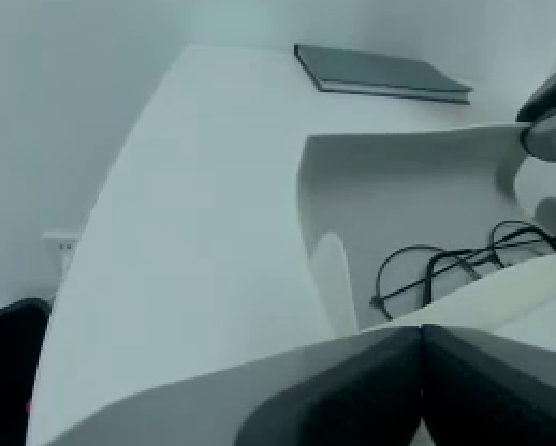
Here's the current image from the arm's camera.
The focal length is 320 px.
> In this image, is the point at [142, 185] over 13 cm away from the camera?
Yes.
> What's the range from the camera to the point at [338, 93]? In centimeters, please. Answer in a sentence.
The depth at the point at [338, 93] is 33.6 cm.
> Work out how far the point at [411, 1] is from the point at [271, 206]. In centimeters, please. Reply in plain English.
Straight-line distance, the point at [411, 1] to the point at [271, 206]: 42.0 cm.
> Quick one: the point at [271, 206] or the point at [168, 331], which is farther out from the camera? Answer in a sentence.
Ranking the point at [168, 331] and the point at [271, 206] by depth, the farther comes out as the point at [271, 206].
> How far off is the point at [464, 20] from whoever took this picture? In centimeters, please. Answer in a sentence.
The photo places the point at [464, 20] at a depth of 40.3 cm.
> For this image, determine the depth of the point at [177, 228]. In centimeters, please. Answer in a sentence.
The distance between the lens and the point at [177, 228] is 18.2 cm.
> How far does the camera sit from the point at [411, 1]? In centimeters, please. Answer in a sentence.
The point at [411, 1] appears at a camera distance of 39.1 cm.
